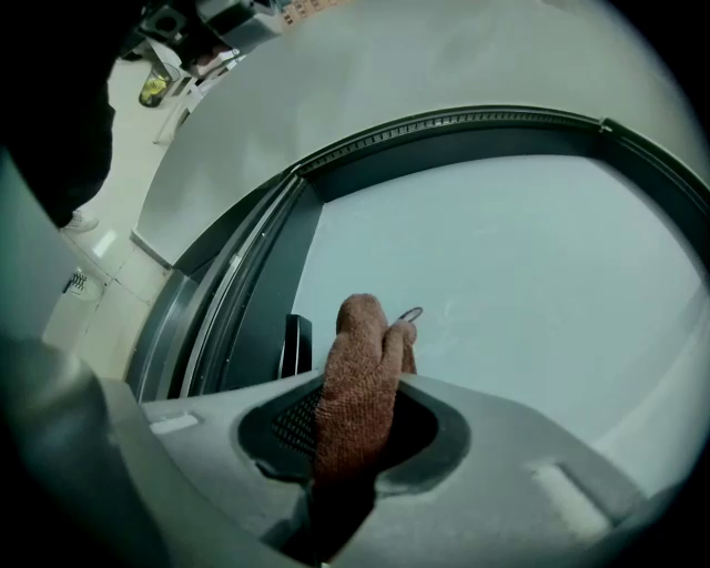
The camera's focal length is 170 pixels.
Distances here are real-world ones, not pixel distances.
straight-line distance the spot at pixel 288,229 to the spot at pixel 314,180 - 15.0 centimetres.
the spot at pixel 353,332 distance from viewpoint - 8.9 centimetres.
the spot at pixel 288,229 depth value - 21.5 centimetres.
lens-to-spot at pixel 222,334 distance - 11.0 centimetres.
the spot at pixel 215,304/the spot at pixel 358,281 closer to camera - The spot at pixel 215,304.
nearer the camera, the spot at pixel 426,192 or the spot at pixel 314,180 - The spot at pixel 426,192.
